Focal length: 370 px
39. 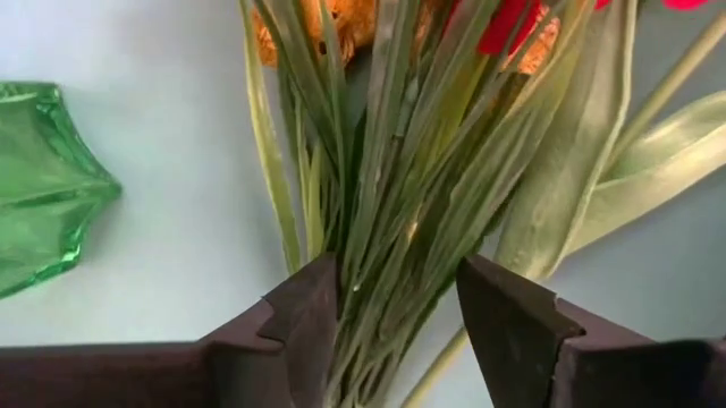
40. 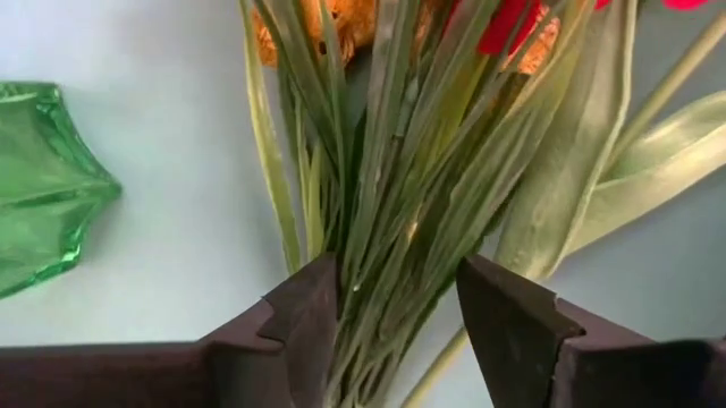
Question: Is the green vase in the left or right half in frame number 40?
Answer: left

